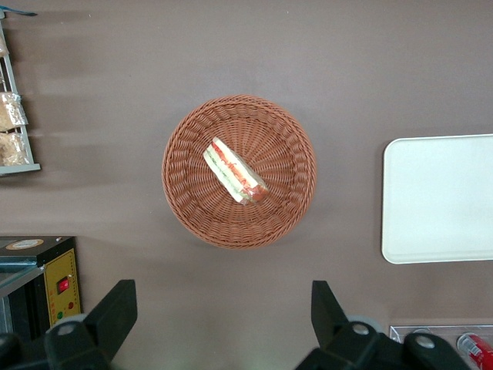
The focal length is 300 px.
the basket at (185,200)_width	0.292 m
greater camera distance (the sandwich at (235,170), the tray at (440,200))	The tray
